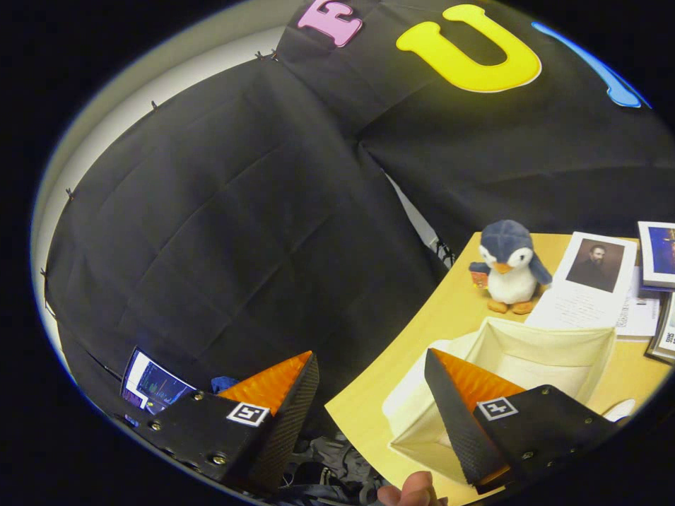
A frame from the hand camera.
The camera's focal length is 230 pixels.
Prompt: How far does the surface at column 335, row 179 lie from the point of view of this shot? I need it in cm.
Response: 93.2 cm

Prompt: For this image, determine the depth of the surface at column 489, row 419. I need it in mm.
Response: 46 mm

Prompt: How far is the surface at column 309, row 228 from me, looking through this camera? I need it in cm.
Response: 92.3 cm

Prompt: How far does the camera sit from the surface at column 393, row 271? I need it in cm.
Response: 103.9 cm

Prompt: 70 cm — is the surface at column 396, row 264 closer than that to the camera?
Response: no

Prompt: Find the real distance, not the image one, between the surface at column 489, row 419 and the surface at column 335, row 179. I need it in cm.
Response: 98.4 cm

